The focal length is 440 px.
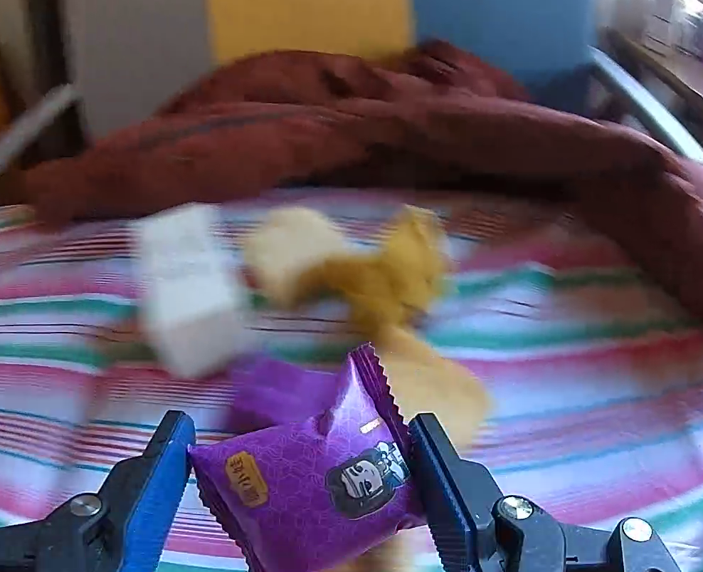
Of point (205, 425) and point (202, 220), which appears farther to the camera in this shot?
point (202, 220)

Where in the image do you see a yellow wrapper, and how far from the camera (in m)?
(373,282), 0.238 m

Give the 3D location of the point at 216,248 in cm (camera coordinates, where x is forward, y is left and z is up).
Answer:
(24.6, 7.8, 2.2)

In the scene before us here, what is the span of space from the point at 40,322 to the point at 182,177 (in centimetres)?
16.5

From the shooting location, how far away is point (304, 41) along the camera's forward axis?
0.721 meters

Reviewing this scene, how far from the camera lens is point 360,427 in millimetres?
103

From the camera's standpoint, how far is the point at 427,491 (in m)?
0.095

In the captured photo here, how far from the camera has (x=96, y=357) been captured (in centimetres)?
26.5

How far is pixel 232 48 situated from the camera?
0.733m

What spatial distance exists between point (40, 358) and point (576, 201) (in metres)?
0.440

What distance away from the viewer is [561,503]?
0.195 metres

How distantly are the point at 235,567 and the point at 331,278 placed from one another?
16.7cm

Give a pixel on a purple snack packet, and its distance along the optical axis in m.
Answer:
(316, 490), 0.094 m

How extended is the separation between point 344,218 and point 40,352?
257mm

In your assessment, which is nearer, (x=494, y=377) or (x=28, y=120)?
(x=494, y=377)

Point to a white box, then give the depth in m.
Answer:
[188, 296], 0.222 m

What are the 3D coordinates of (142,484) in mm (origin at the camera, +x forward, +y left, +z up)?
(76, 42, -41)

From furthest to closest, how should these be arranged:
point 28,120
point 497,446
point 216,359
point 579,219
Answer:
point 28,120
point 579,219
point 216,359
point 497,446

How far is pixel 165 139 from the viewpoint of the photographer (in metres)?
0.314

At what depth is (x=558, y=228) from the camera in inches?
12.58
